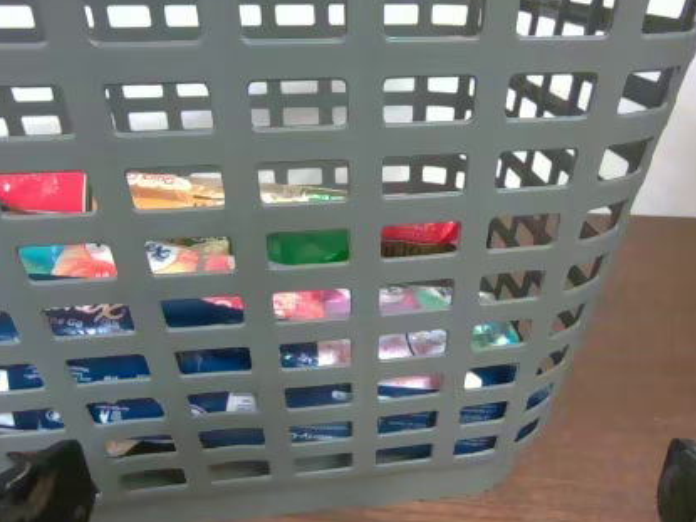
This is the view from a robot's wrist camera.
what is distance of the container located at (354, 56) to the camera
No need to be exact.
~14cm

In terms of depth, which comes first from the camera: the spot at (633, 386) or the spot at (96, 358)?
the spot at (96, 358)

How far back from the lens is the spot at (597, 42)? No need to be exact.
~14cm

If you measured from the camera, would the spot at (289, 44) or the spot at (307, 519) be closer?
the spot at (289, 44)

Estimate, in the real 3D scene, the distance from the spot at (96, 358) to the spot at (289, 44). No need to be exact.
~13cm

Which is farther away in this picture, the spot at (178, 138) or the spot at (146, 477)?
the spot at (146, 477)

